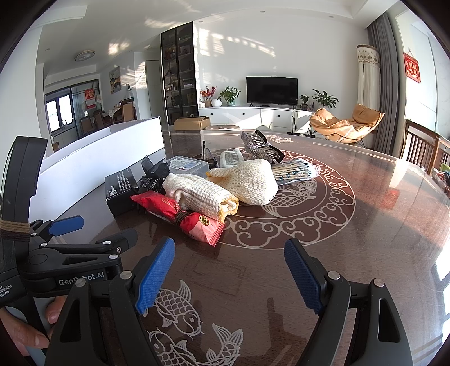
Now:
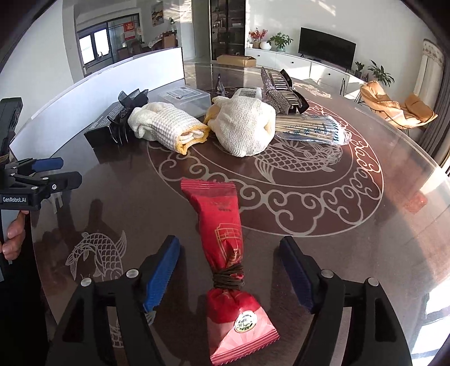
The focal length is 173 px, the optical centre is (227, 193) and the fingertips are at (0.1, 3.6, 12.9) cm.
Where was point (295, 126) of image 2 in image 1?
[279, 174]
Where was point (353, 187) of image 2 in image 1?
[333, 202]
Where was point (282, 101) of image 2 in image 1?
[265, 157]
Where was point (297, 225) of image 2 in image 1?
[308, 237]
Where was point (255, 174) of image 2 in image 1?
[266, 214]
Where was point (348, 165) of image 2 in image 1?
[324, 190]
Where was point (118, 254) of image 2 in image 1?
[185, 300]
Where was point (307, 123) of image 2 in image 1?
[286, 169]
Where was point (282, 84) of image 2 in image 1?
[260, 142]
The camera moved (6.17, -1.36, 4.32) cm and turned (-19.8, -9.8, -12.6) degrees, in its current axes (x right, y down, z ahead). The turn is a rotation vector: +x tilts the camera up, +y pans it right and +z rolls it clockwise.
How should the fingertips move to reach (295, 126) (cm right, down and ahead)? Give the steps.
Match in image 1: (279, 174)
Lens distortion: too large to triangulate
Depth ≈ 19.9 cm
Right of the camera ≈ 8.6 cm
Down from the camera ≈ -8.6 cm
Offset = (right, down, depth) - fingertips = (8.6, -8.6, 19.9) - (0.1, 3.6, 12.9) = (8.5, -12.2, 7.0) cm
Between the fingers? no
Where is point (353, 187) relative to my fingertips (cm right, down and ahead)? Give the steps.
Match in image 1: (333, 202)
Lens distortion: too large to triangulate
Depth ≈ 15.7 cm
Right of the camera ≈ 14.1 cm
Down from the camera ≈ -0.7 cm
Offset = (right, down, depth) - fingertips = (14.1, -0.7, 15.7) - (0.1, 3.6, 12.9) = (14.0, -4.3, 2.8) cm
Between the fingers? no
